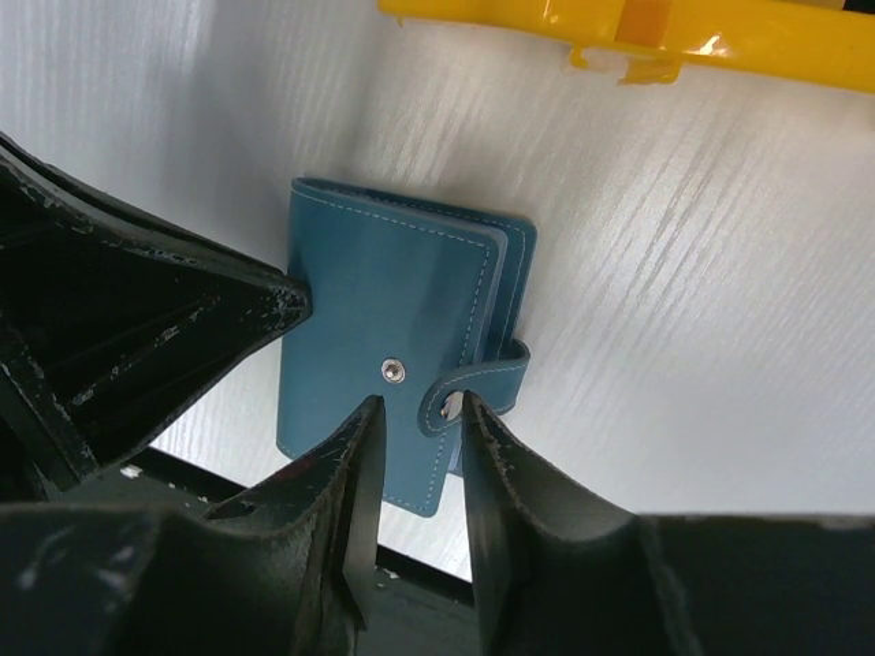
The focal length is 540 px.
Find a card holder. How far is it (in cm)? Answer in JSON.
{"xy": [417, 280], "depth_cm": 16.7}
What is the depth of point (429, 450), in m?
0.18
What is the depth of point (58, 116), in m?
0.19
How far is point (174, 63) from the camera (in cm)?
17.3
